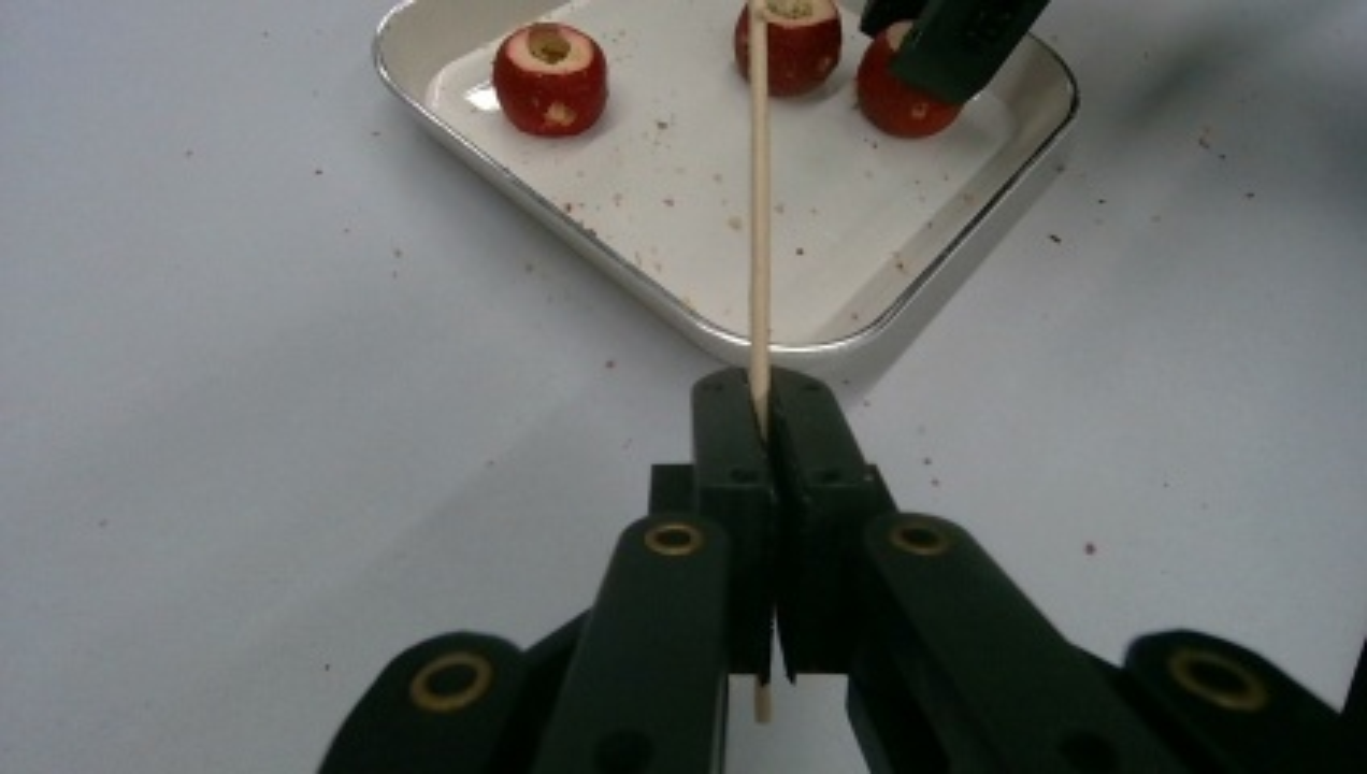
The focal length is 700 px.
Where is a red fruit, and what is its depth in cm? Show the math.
Position in the image: (549, 59)
Edge pixels: (494, 79), (604, 79)
Apparent size = 604 - 494 = 110 px
True size: about 2.7 cm
Distance = focal length * true size / apparent size = 700 * 2.7 / 110 = 17.2 cm
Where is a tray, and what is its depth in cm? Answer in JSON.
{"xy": [894, 208], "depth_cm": 18.4}
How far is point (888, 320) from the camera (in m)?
0.144
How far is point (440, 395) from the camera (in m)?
0.146
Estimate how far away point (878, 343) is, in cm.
16.4
